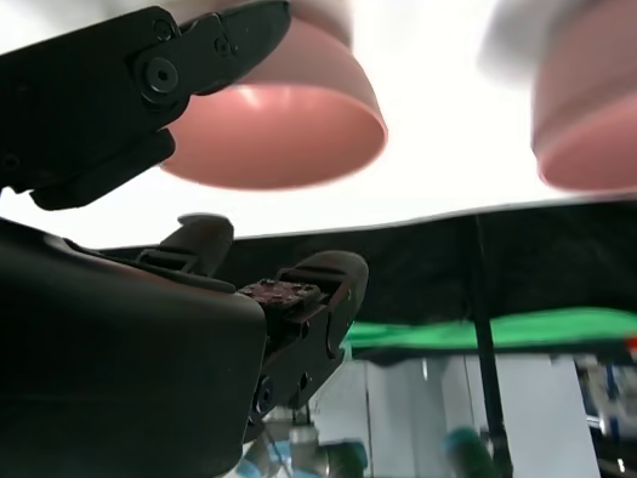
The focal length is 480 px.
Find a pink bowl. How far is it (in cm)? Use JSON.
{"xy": [598, 101], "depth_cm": 20.4}
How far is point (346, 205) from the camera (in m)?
0.501
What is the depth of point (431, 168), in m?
0.421
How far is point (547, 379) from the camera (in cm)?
169.0
